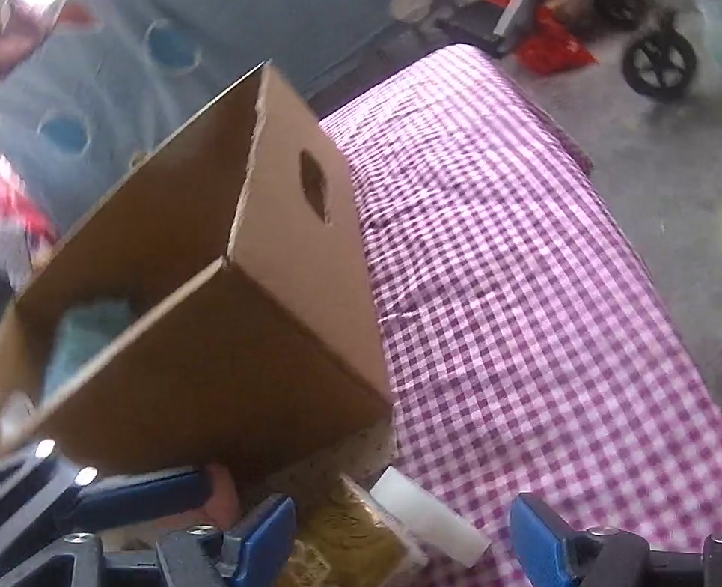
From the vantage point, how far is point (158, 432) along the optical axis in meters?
0.260

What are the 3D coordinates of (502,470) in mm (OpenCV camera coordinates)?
(59, 73, 218)

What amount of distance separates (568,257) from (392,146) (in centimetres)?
22.7

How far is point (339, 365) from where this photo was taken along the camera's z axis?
25.0 cm

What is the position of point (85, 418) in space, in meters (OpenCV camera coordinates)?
(-0.137, 0.057, 0.246)

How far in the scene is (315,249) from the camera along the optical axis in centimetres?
28.6

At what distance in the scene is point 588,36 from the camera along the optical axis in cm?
132.5

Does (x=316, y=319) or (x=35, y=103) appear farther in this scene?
(x=35, y=103)

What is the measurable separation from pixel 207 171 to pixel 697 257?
0.701 m

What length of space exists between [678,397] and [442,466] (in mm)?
107

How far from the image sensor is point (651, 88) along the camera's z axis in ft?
3.194

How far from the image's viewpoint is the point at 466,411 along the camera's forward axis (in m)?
0.248

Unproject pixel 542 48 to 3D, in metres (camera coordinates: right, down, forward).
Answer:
(0.442, -0.636, 1.269)

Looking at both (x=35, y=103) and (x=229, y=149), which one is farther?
(x=35, y=103)

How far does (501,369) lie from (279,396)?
0.343 ft

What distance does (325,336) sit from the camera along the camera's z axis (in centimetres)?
24.3

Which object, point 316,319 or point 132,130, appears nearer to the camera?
point 316,319

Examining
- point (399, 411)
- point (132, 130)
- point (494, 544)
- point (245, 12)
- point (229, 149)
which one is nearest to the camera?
point (494, 544)

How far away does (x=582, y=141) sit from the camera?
1.066 metres

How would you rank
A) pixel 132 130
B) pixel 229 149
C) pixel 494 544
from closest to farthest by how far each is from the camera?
1. pixel 494 544
2. pixel 229 149
3. pixel 132 130

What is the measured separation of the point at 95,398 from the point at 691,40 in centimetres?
123.4

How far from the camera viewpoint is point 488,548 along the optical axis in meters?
0.199

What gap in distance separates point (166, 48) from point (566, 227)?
1684 mm
